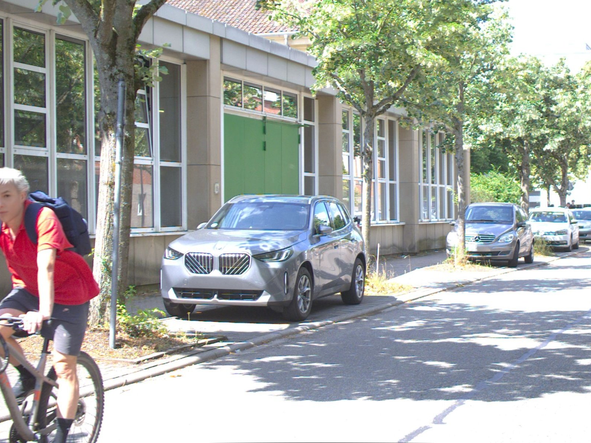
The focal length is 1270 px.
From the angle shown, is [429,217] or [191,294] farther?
[429,217]

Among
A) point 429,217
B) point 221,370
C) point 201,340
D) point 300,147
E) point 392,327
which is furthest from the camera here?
point 429,217

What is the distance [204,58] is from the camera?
74.2 feet

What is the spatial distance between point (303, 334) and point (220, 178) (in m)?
8.18

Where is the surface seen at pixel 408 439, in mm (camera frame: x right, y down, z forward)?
(732, 1402, 8186)

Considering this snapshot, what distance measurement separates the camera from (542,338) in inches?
569

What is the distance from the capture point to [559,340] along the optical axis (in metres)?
14.2

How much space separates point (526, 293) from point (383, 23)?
530cm

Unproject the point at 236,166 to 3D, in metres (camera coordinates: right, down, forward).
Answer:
(-1.16, -1.07, 25.02)

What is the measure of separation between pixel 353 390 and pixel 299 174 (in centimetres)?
1817

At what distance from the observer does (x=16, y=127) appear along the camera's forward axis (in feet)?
57.7

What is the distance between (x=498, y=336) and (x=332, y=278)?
10.7 ft

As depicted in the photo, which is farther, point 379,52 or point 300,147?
point 300,147

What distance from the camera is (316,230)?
687 inches

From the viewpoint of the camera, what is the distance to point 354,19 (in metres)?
20.6

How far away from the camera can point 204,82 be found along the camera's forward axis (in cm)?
2308

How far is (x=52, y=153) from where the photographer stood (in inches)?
726

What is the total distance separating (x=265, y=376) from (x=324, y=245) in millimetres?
5658

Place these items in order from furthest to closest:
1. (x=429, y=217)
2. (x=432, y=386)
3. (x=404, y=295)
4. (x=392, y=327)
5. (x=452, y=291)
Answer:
1. (x=429, y=217)
2. (x=452, y=291)
3. (x=404, y=295)
4. (x=392, y=327)
5. (x=432, y=386)

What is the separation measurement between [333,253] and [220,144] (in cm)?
621

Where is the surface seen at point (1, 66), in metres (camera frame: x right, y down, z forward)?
(-3.81, -1.99, 16.44)

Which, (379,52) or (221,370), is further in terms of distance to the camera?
(379,52)

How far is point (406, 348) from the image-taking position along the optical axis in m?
13.7
